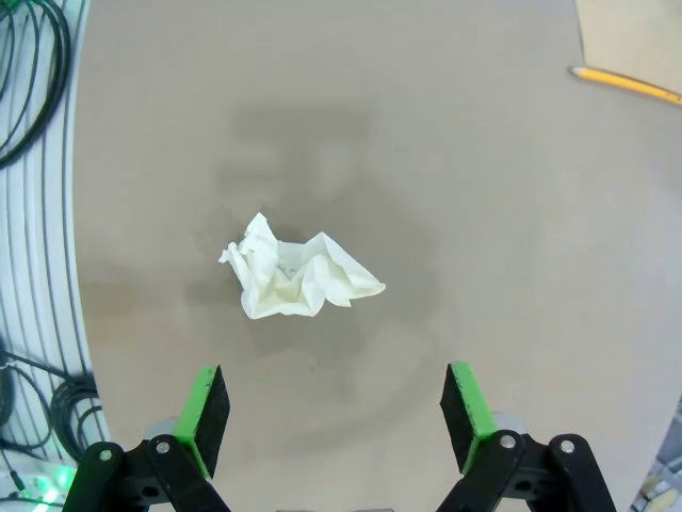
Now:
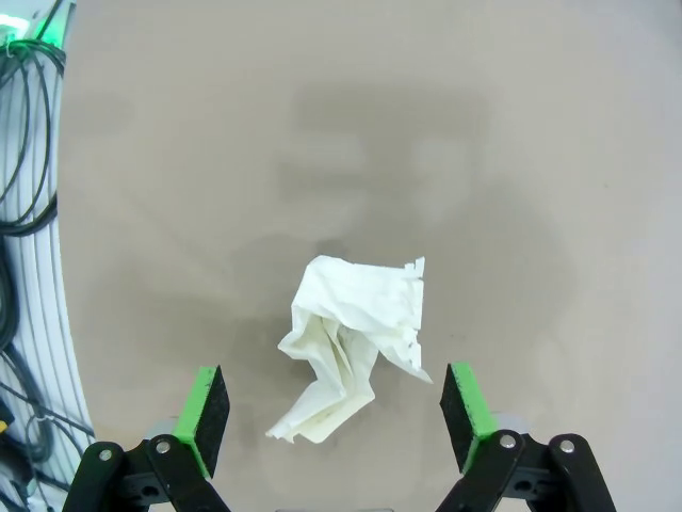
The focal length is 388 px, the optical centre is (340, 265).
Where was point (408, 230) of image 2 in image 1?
[357, 77]
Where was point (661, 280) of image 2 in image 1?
[551, 125]
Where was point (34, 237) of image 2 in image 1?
[7, 170]
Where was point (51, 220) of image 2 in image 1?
[24, 155]
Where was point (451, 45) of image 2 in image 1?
out of view
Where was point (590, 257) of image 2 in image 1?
[489, 101]
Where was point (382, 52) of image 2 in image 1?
out of view
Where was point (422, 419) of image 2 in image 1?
[379, 226]
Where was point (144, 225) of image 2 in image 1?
[157, 84]
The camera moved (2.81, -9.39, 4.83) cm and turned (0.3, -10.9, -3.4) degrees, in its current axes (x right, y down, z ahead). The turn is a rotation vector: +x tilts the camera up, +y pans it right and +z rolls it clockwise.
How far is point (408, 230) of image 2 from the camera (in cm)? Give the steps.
Same point in image 1: (357, 77)
Lens distortion: too large to triangulate
Depth ≈ 15.7 cm
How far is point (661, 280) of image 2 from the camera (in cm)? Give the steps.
Same point in image 1: (551, 125)
Lens distortion: too large to triangulate
Depth ≈ 15.0 cm
